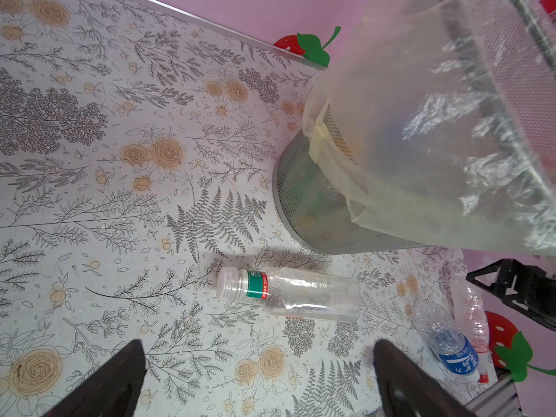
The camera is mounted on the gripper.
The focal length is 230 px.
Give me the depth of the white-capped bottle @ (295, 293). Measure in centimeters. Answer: Approximately 29.5 centimeters.
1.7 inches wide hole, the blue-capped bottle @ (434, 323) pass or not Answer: No.
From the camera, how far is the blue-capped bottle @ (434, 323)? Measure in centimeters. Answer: Approximately 44.2 centimeters.
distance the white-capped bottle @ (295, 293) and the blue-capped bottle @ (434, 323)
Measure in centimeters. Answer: Approximately 33.6 centimeters.
